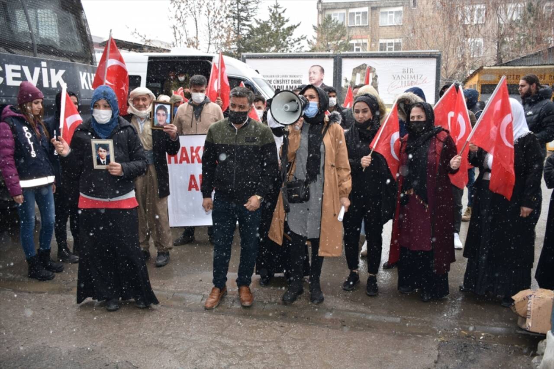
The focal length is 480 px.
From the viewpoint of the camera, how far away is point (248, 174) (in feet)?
14.1

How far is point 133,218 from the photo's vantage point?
14.2 feet

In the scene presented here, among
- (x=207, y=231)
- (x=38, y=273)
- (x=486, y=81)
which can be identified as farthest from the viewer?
(x=486, y=81)

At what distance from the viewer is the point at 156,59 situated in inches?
441

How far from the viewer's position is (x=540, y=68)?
57.5 ft

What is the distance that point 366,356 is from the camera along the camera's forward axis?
12.1ft

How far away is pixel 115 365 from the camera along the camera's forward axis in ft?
11.5

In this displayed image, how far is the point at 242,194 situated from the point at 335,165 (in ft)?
2.92

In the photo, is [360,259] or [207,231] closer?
[360,259]

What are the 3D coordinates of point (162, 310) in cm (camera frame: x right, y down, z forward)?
(-105, 116, 443)

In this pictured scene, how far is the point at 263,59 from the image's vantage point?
593 inches

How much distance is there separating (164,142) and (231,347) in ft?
8.46

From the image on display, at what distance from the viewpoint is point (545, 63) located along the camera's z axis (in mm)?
18984

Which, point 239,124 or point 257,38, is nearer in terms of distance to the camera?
point 239,124

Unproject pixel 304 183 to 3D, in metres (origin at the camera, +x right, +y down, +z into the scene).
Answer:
(0.25, -0.01, 4.39)

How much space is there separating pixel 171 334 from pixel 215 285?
0.72m

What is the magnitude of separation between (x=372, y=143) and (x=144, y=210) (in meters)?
2.73

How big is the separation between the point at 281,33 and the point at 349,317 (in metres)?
38.4

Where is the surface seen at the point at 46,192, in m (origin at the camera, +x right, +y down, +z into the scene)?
(-2.45, 0.09, 5.14)

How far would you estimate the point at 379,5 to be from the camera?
4491 cm

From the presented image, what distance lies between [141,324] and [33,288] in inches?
61.3

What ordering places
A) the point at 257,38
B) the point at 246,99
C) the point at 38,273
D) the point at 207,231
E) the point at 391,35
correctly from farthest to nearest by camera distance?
1. the point at 391,35
2. the point at 257,38
3. the point at 207,231
4. the point at 38,273
5. the point at 246,99

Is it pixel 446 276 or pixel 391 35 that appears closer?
pixel 446 276
